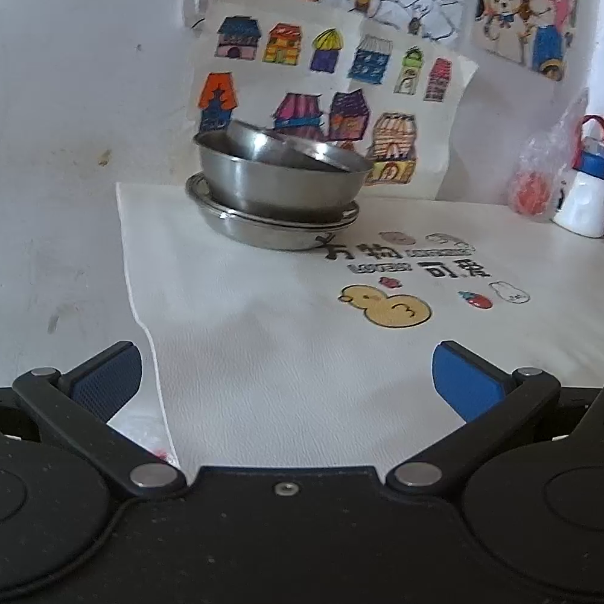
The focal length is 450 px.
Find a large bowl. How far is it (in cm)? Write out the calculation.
Position in the image: (317, 189)
Edge pixels: (202, 167), (358, 192)
Span in pixels = √((358 − 202)² + (192 − 167)²) = 158 px
Physical span ≈ 13.6 cm
Distance = focal length × physical span ÷ span in pixels = 450 × 13.6 ÷ 158 = 38.7 cm
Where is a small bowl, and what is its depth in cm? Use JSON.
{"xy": [253, 230], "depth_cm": 37.5}
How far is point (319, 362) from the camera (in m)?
0.256
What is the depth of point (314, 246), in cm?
40.2
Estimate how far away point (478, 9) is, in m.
0.545
